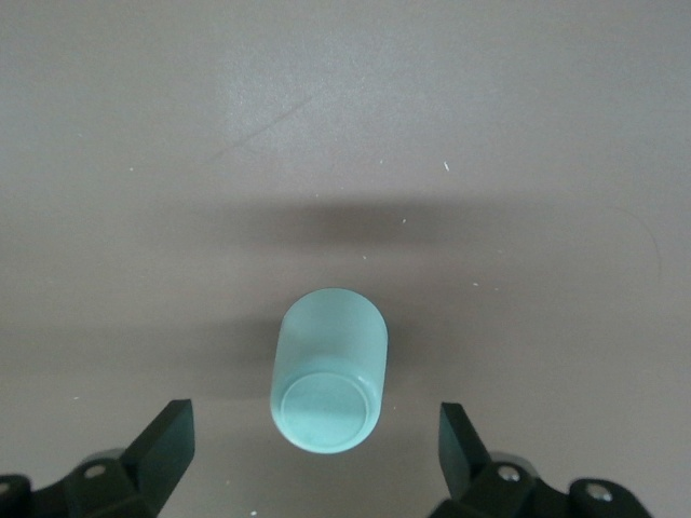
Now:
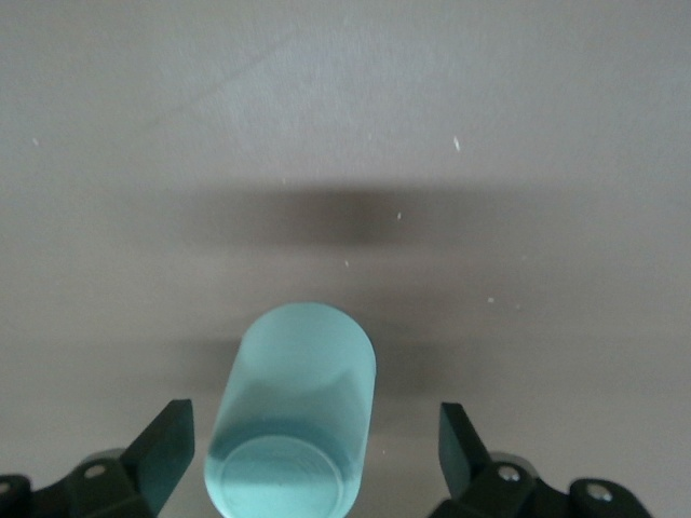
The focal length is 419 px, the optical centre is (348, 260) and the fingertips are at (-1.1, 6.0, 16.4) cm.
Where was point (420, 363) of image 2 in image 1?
[422, 334]
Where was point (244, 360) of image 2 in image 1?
[290, 329]
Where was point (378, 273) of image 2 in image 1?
[388, 265]
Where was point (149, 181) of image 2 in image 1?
[215, 197]
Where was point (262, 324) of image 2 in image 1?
[302, 304]
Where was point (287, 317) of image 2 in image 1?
[321, 299]
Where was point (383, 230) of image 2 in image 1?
[392, 232]
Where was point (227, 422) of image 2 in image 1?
[284, 368]
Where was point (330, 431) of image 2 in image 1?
[359, 371]
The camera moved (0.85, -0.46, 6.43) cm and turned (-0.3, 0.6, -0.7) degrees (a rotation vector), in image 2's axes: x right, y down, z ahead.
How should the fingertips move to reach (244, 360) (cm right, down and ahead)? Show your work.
Match in image 1: (290, 329)
Lens distortion: small
Corrected for the turn = (290, 329) rotated by (0.3, -0.6, 0.7) degrees = (285, 326)
Parallax in x = 285 - 244 = 41 px
Pixels from centre = 285 - 348 = -63 px
Depth = (focal length * move right - pixels from centre * move ahead) / parallax = (419 * 0.85 - (-63) * 6.43) / 41 = (356.15 - (-405.09)) / 41 = 761.24 / 41 = 18.6 cm
Right of the camera = (x - centre x) * depth / focal length = (244 - 348) * 18.6 / 419 = -4.6 cm
Down from the camera = (y - centre y) * depth / focal length = (360 - 260) * 18.6 / 419 = 4.4 cm
From the fingertips = (right, down, depth) - fingertips = (-4.6, 4.4, 18.6) - (-1.1, 6.0, 16.4) = (-3.5, -1.6, 2.2) cm
Between the fingers? no
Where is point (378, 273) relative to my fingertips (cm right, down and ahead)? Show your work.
Match in image 1: (388, 265)
Lens distortion: small
Corrected for the turn = (388, 265) rotated by (0.3, -0.6, 0.7) degrees = (384, 263)
Parallax in y = 263 - 273 = -10 px
Pixels from centre = 263 - 260 = 3 px
Depth = (focal length * move down - pixels from centre * move ahead) / parallax = (419 * (-0.46) - 3 * 6.43) / (-10) = (-192.74 - 19.29) / (-10) = -212.03 / (-10) = 21.2 cm
Right of the camera = (x - centre x) * depth / focal length = (378 - 348) * 21.2 / 419 = 1.5 cm
Down from the camera = (y - centre y) * depth / focal length = (273 - 260) * 21.2 / 419 = 0.7 cm
From the fingertips = (right, down, depth) - fingertips = (1.5, 0.7, 21.2) - (-1.1, 6.0, 16.4) = (2.6, -5.3, 4.8) cm
Between the fingers? no
